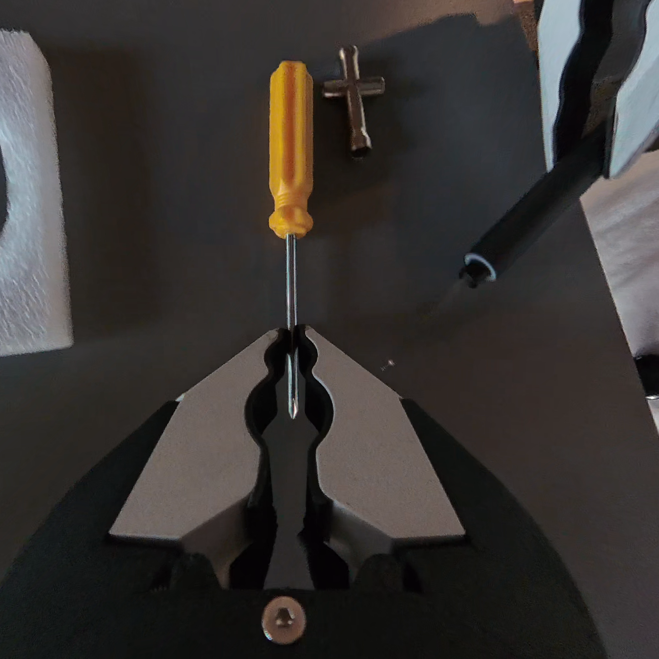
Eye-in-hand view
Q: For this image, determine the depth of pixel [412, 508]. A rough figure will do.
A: Close to 3 inches.
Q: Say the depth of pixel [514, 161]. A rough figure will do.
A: 8 inches or so.
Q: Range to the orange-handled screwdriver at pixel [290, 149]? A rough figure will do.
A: The depth is 6 inches.
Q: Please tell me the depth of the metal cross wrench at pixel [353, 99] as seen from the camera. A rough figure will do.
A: That's 7 inches.
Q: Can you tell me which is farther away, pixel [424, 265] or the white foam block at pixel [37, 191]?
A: Pixel [424, 265] is deeper.
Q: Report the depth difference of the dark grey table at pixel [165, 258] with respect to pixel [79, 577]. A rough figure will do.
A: The dark grey table at pixel [165, 258] is farther by 4 inches.
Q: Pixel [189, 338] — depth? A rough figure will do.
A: 6 inches.
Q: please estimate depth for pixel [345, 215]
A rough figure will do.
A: I'd say 7 inches.
